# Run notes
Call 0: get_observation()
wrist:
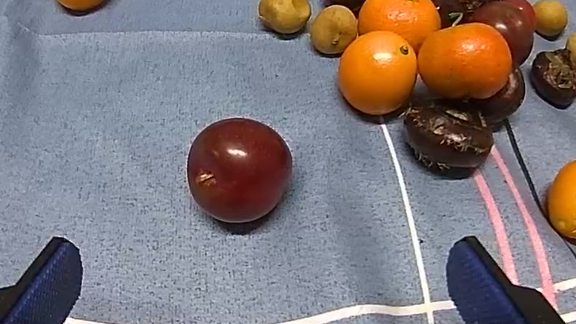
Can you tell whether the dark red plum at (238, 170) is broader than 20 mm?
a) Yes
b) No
a) Yes

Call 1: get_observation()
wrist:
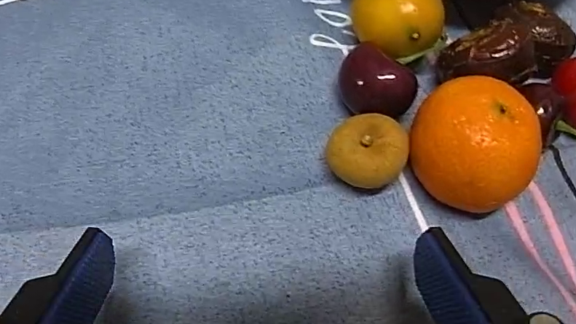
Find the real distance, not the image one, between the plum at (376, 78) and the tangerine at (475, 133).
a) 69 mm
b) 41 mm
b) 41 mm

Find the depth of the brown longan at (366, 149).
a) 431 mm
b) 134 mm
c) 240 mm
b) 134 mm

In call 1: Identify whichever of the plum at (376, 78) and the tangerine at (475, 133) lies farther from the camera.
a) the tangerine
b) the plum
b) the plum

